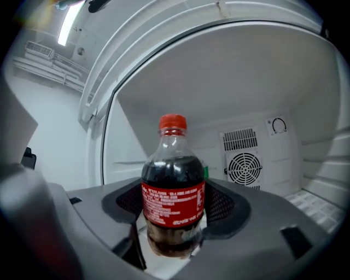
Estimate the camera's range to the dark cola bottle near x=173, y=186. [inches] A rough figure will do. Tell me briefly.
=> The distance from the camera to the dark cola bottle near x=173, y=186 is 2 in.
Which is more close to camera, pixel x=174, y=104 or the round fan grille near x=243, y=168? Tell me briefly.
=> Between pixel x=174, y=104 and the round fan grille near x=243, y=168, the lens is nearest to pixel x=174, y=104.
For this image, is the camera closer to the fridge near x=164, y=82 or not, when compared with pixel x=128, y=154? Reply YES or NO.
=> YES
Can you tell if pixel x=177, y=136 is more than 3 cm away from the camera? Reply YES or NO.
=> YES
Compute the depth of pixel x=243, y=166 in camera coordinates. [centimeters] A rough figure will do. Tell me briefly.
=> The camera is separated from pixel x=243, y=166 by 16 cm.
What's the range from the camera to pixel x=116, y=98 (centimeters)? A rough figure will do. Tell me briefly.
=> The depth of pixel x=116, y=98 is 11 cm.
